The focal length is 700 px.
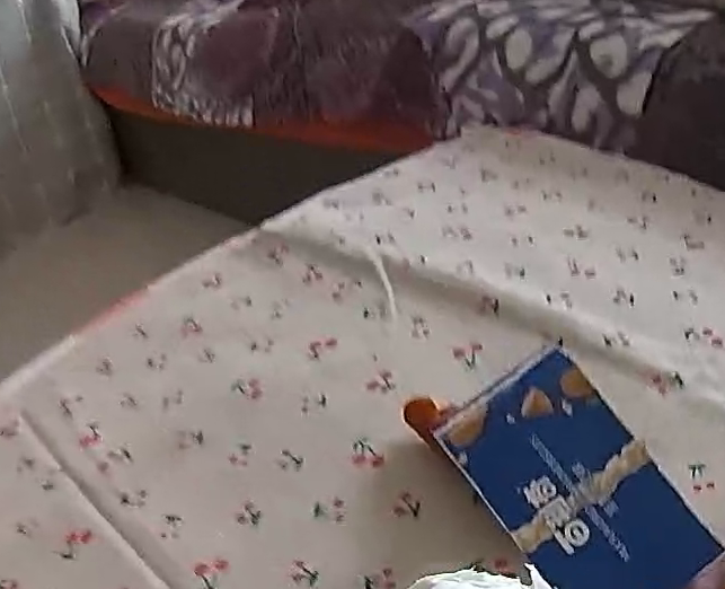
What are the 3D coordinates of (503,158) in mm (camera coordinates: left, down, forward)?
(-98, -100, 493)

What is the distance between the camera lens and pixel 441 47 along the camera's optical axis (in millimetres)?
602

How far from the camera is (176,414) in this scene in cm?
33.4

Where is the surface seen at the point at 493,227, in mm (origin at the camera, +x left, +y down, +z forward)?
(-74, -40, 399)

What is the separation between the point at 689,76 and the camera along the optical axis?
1.438 feet

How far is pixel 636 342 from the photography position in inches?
11.62

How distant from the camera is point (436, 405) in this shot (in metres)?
0.27

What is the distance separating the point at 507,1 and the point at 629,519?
0.54 metres

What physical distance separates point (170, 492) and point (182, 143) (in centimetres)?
91.7

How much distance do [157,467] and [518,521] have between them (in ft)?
0.57

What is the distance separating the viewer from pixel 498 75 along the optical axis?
56.1 cm

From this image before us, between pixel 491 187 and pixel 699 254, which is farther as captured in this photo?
pixel 491 187

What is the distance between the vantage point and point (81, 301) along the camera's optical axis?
104.5 cm

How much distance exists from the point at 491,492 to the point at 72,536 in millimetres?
191

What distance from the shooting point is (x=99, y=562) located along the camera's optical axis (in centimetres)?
26.8

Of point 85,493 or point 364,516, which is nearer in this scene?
point 364,516

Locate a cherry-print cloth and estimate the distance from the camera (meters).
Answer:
[156,503], 0.288 meters

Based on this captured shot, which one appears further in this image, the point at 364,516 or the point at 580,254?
the point at 580,254
